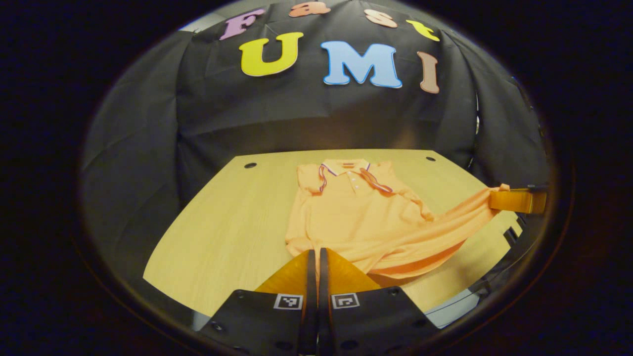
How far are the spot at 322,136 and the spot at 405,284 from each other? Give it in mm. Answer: 726 millimeters.
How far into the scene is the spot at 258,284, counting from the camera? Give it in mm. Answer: 208 millimeters.
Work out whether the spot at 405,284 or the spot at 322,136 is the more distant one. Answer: The spot at 322,136.
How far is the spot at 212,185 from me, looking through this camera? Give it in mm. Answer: 525 millimeters.
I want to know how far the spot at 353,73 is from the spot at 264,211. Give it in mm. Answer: 728 millimeters.
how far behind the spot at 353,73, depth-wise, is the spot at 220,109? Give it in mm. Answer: 116 millimeters.
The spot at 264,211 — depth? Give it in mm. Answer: 389 millimeters.
